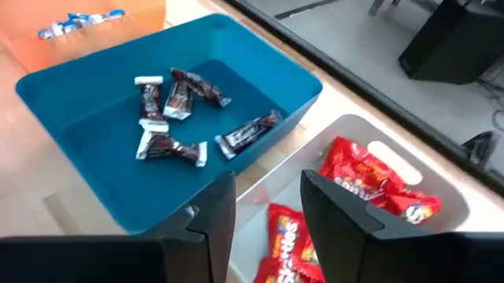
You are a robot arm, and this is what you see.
If a scanner moves across this frame right to left, which of the dark brown candy at <233, 142> or the red candy at <352, 168> gets scanned earlier?
[A] the red candy [B] the dark brown candy
A
Is pulling the dark brown candy at <233, 142> to the right in the photo a way to move it away from the red candy at <352, 168>?
[A] yes [B] no
B
